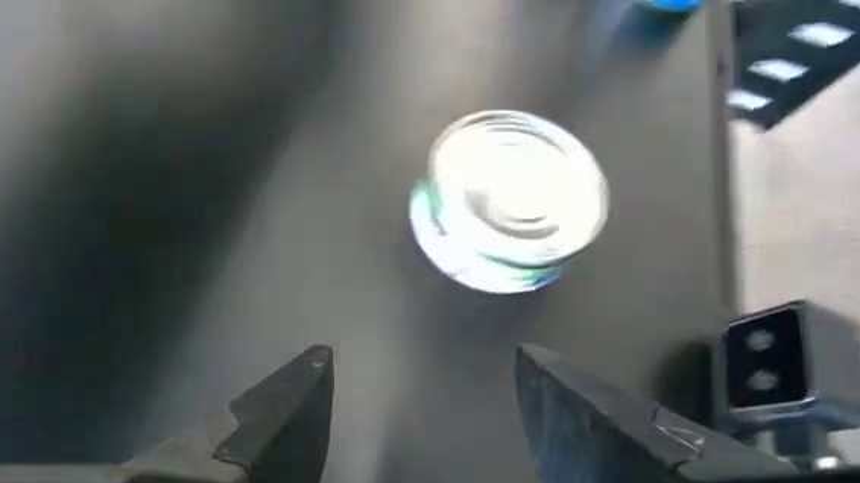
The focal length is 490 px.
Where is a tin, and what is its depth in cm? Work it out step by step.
Position in the image: (512, 198)
Endpoints: (436, 267), (569, 134)
Span in the image = sqrt((569 - 436)**2 + (267 - 134)**2) = 188 px
True span ~ 8.6 cm
Distance = focal length * true span / span in the image = 490 * 8.6 / 188 = 22.4 cm
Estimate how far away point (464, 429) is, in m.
0.210
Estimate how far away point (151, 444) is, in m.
0.189
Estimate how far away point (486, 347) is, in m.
0.225
